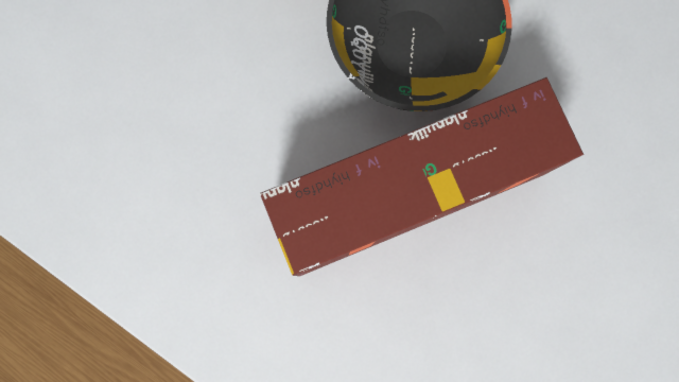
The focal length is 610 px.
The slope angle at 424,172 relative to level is 0 degrees.
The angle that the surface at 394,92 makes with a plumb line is 43 degrees.
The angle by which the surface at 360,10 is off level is 45 degrees.
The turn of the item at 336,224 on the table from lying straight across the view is 22 degrees.
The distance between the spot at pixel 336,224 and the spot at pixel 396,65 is 14.3 centimeters.
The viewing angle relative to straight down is 8 degrees.
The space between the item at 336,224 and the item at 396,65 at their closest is 1.1 centimeters.
